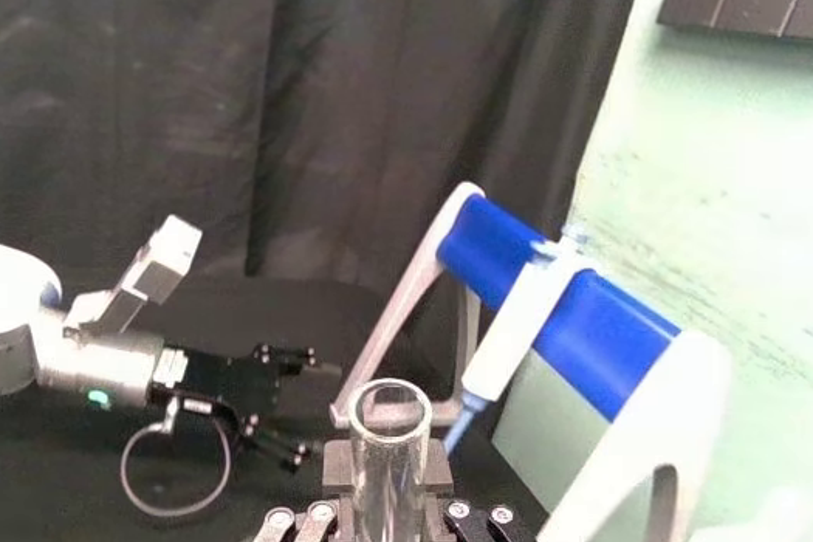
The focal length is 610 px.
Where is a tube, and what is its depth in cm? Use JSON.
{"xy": [389, 409], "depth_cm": 16.1}
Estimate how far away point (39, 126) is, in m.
0.768
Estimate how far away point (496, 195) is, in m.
0.949
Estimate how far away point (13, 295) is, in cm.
43.4
